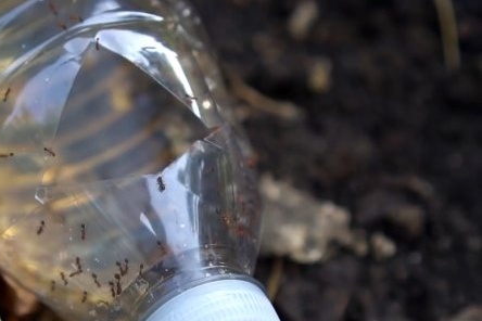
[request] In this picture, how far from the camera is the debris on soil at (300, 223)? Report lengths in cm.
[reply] 47.3
